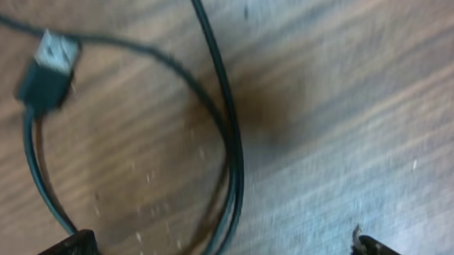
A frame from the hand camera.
The plug at column 44, row 87 lies at roughly 12.5 centimeters from the camera.
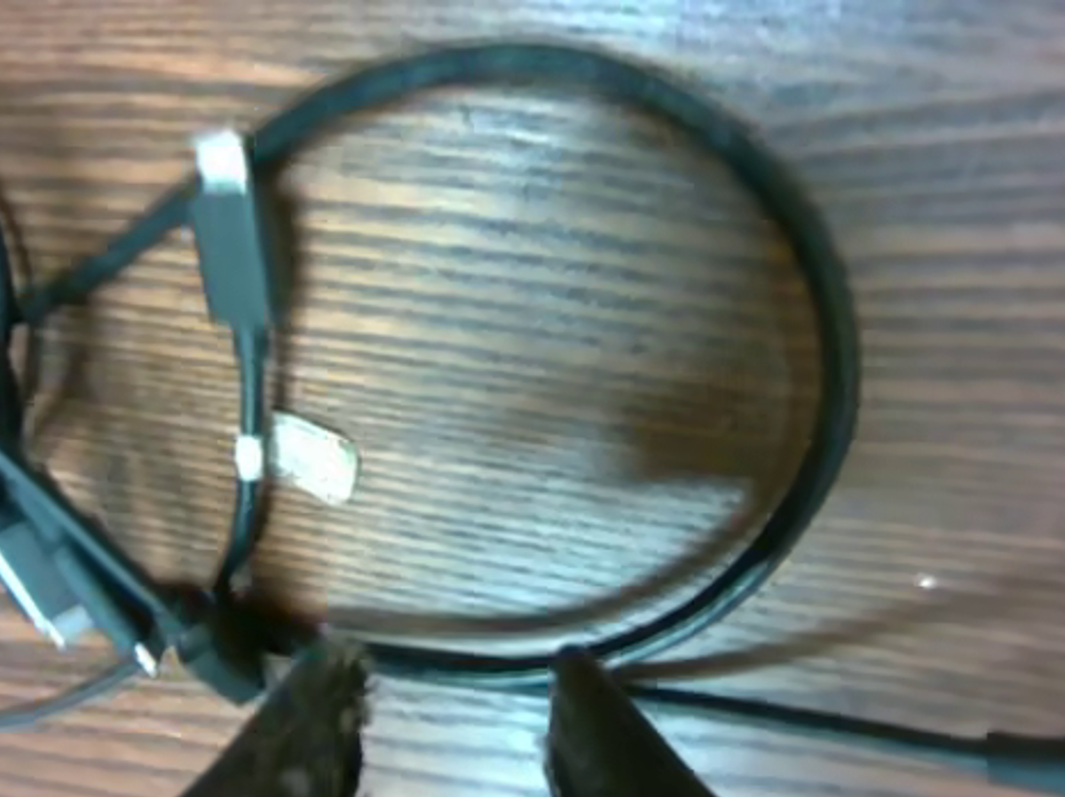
The small white tag at column 314, row 454 lies at roughly 13.3 centimeters from the camera.
